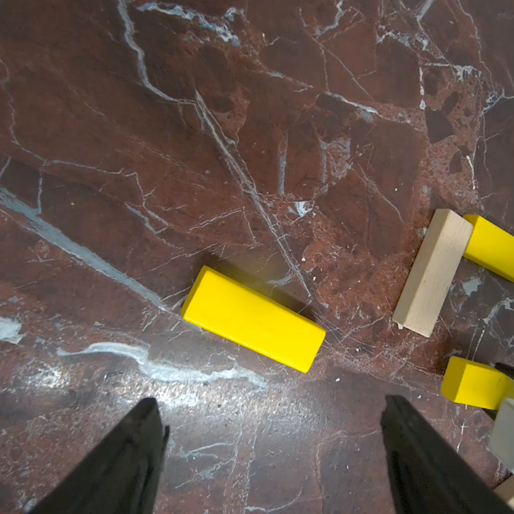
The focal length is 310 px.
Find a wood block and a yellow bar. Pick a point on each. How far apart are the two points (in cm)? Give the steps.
Wood block: at (448, 234), depth ≈ 23.2 cm
Yellow bar: at (230, 310), depth ≈ 18.1 cm
Gap in the image plane ≈ 16.4 cm
Depth gap = 23.2 - 18.1 = 5.1 cm
Total distance = √(gap in the image plane² + depth gap²) = √(16.4² + 5.1²) = 17.2 cm
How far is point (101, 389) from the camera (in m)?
0.176
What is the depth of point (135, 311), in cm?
17.8
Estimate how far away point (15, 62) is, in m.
0.149
